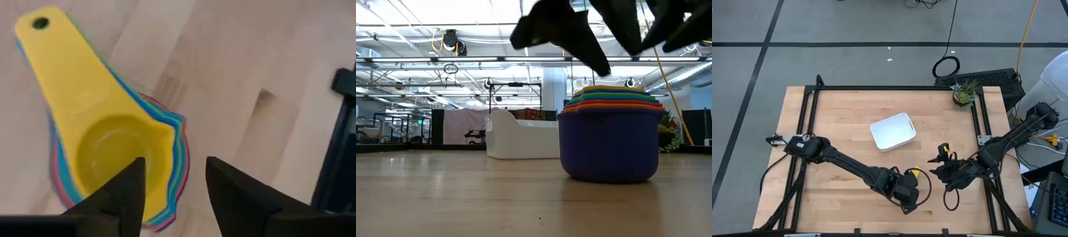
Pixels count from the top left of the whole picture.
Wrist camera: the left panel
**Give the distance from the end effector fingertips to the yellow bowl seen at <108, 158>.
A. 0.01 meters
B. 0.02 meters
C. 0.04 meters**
C.

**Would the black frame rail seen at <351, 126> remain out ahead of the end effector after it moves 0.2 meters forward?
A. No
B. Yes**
A.

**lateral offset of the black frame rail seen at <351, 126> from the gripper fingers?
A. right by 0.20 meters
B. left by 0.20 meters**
A.

